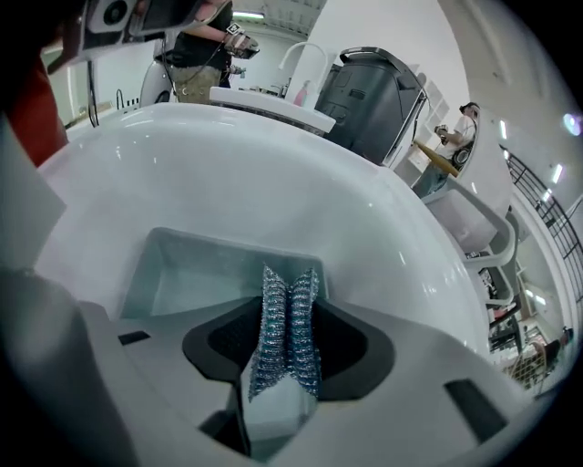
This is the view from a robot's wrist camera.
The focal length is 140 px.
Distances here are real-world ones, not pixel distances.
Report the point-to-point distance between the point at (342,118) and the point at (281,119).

roughly 529 mm

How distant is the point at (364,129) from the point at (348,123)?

roughly 108 mm

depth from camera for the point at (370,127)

roughly 617 mm

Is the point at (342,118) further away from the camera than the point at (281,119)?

yes

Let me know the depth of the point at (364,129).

roughly 634 mm

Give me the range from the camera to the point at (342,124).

roughly 697 mm

